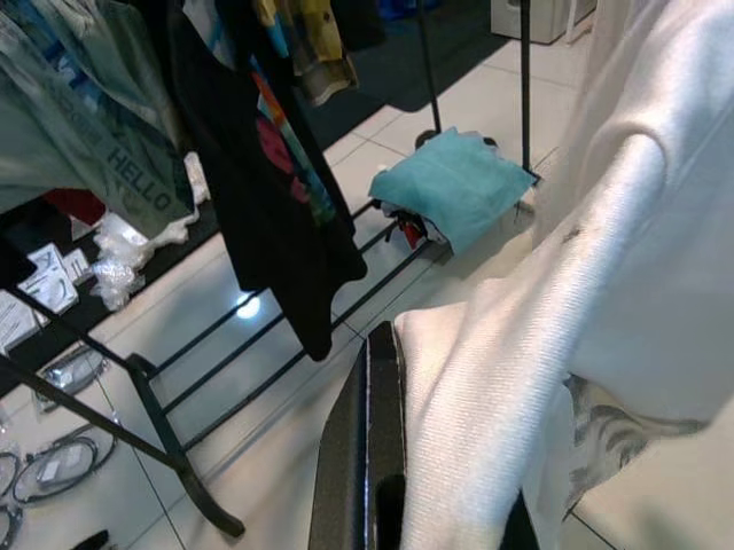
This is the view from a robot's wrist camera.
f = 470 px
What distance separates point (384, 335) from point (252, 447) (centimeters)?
About 96.3 centimeters.
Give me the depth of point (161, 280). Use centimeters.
About 128.6 centimeters.
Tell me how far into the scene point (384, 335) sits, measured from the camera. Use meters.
About 0.099 meters.
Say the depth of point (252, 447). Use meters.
About 0.961 meters.
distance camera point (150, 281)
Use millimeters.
About 1281 millimeters.
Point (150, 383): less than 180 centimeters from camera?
Yes.
